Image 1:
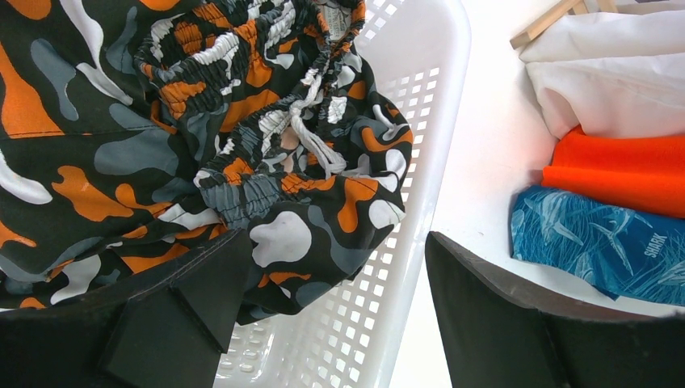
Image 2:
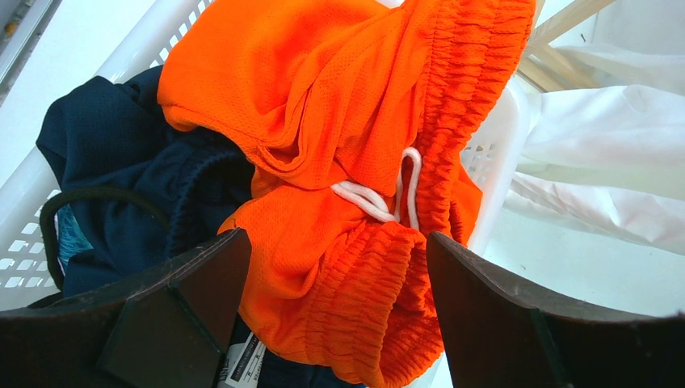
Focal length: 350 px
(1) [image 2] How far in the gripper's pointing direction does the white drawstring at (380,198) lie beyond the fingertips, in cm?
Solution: 4.9
